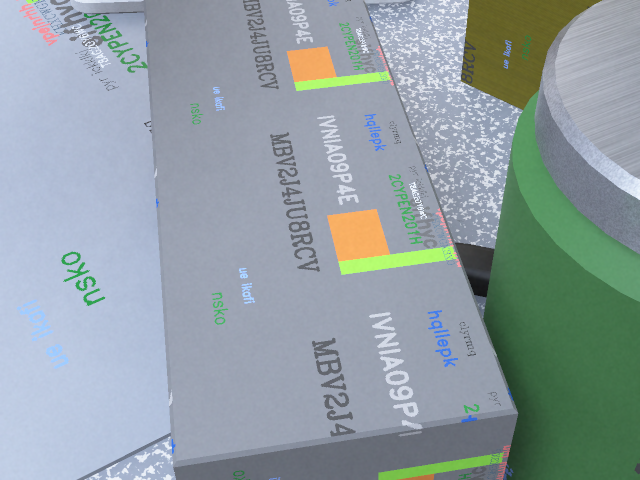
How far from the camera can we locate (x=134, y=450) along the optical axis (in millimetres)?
255

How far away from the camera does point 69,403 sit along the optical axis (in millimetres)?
266

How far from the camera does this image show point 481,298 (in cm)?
29.2

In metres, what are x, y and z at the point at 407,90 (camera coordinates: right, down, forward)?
(0.034, -0.059, 0.367)

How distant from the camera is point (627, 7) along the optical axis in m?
0.19

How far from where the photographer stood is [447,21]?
0.40 metres

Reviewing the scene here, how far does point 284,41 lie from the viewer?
0.877 ft

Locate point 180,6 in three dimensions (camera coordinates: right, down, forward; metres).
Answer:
(-0.042, -0.071, 0.281)

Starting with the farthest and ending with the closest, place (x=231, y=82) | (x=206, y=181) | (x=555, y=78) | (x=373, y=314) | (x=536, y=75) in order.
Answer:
(x=536, y=75) > (x=231, y=82) > (x=206, y=181) > (x=373, y=314) > (x=555, y=78)

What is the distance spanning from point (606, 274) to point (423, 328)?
0.139 feet

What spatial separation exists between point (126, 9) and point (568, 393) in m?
0.28

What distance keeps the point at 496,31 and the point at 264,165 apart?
14.9cm

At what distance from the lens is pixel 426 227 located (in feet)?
0.70

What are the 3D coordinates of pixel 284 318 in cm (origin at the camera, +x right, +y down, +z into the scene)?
(-0.7, 1.7, 19.6)

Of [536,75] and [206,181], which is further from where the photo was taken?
[536,75]

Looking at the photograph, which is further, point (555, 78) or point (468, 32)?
point (468, 32)

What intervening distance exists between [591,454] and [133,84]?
243 millimetres

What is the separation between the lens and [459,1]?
41.1 centimetres

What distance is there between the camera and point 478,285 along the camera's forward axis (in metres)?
0.28

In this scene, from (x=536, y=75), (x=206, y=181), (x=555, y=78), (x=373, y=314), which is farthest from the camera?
(x=536, y=75)

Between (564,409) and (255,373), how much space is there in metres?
0.07

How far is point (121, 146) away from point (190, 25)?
0.274 ft
